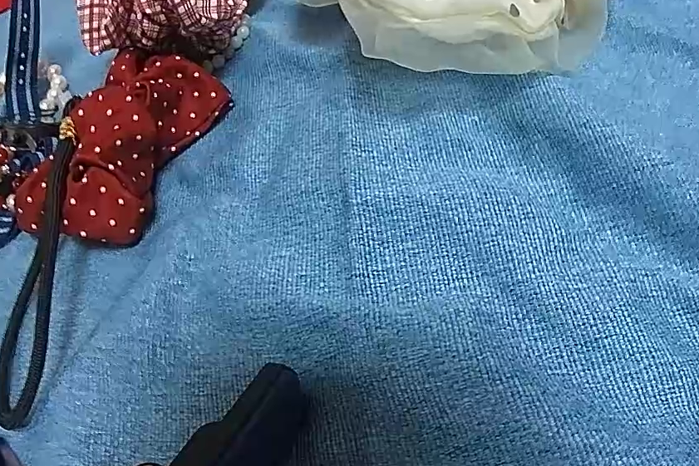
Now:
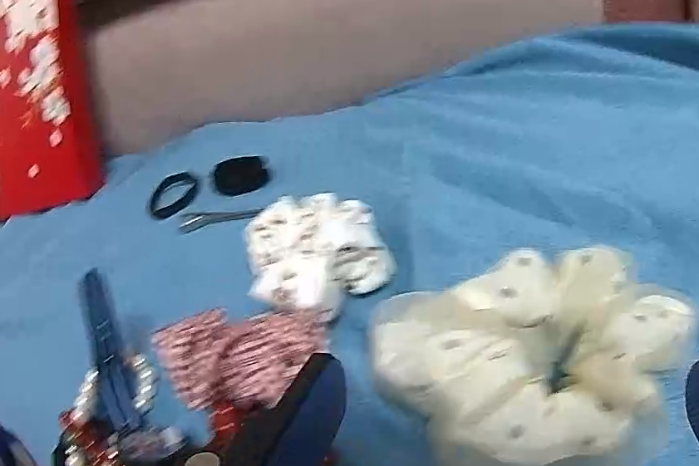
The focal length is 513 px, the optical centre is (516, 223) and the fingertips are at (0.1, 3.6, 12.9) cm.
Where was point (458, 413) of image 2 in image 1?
out of view
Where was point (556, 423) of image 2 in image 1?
out of view
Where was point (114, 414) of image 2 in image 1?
[17, 112]
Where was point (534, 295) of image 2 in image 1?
out of view
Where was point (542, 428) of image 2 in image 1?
out of view
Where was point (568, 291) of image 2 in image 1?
out of view
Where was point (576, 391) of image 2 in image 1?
out of view
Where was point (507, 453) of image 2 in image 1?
[422, 16]
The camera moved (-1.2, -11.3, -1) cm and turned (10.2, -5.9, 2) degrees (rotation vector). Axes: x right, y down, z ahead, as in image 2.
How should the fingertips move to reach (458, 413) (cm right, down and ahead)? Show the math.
In image 1: out of view, so can't triangulate
Depth by eye ≈ 16.4 cm
Right of the camera ≈ -2.0 cm
Down from the camera ≈ 6.4 cm
Offset = (right, down, depth) - fingertips = (-2.0, 6.4, 16.4) - (0.1, 3.6, 12.9) = (-2.1, 2.8, 3.5) cm
Between the fingers? no
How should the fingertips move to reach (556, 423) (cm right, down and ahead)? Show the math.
In image 1: out of view, so can't triangulate
Depth by eye ≈ 16.7 cm
Right of the camera ≈ 1.4 cm
Down from the camera ≈ 6.9 cm
Offset = (right, down, depth) - fingertips = (1.4, 6.9, 16.7) - (0.1, 3.6, 12.9) = (1.3, 3.3, 3.8) cm
Between the fingers? no
